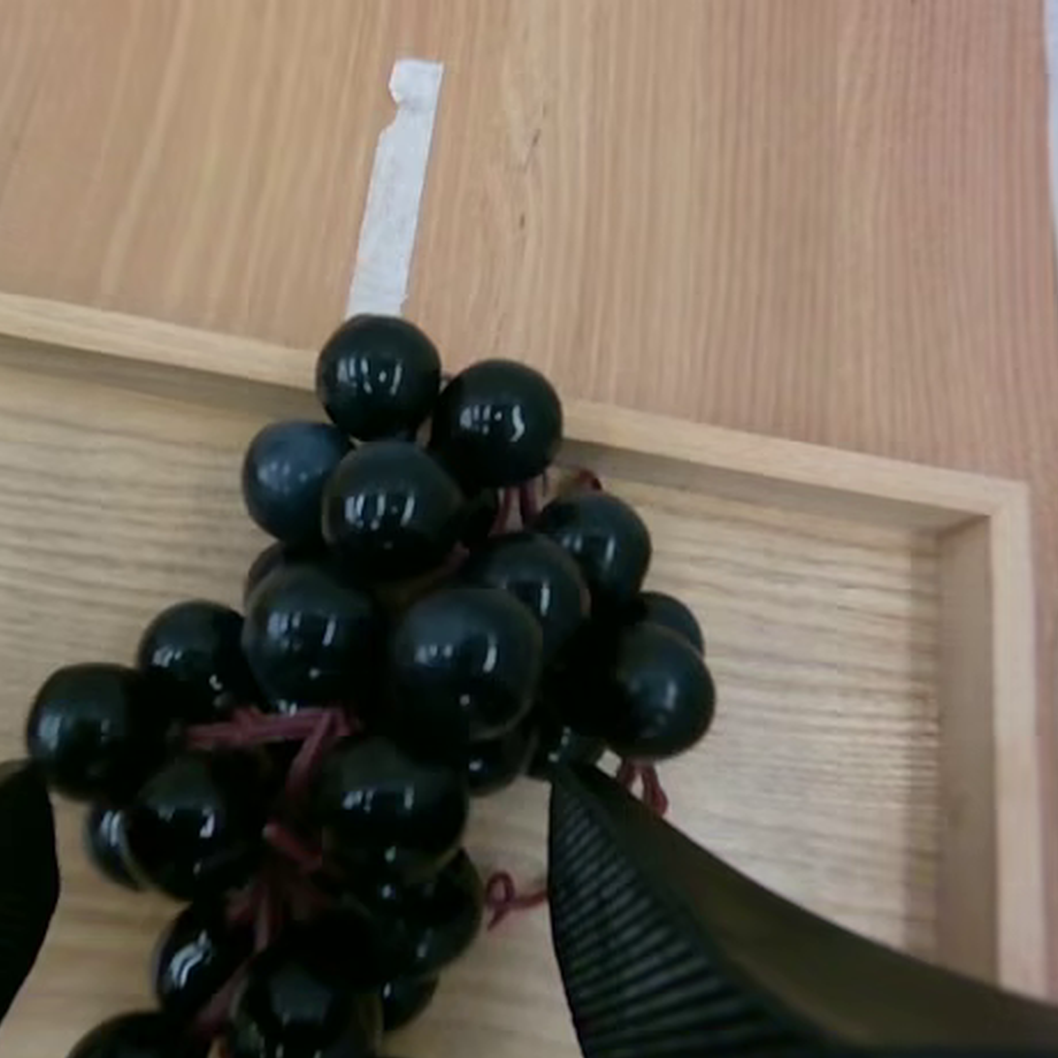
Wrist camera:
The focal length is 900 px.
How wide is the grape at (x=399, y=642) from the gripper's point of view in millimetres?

20 mm.

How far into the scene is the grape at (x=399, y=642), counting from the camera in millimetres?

115 mm.

